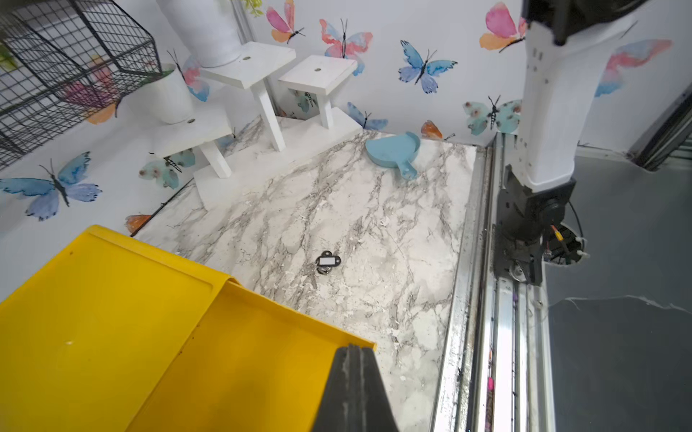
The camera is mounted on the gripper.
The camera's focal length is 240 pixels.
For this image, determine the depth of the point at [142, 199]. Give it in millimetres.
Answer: About 594mm
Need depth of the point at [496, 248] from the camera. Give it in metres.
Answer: About 0.441m
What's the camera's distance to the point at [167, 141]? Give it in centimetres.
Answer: About 48.9cm
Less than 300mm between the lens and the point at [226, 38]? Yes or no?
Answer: No
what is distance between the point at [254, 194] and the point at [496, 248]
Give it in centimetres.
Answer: About 54.3cm
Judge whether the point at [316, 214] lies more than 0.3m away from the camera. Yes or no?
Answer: Yes
